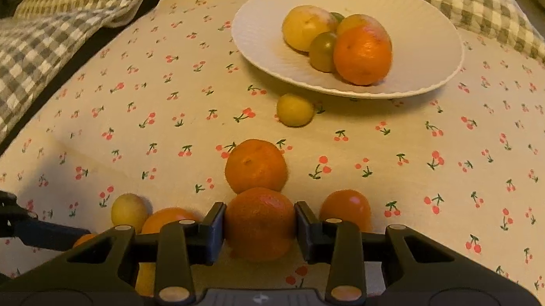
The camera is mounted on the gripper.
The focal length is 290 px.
The nearer to the camera, of the small yellow fruit located at (295,111) and the orange located at (254,164), is the orange.
The camera sees the white plate located at (428,49) at a depth of 0.22 metres.
The estimated width of the small yellow fruit located at (295,111) is 0.03 metres.
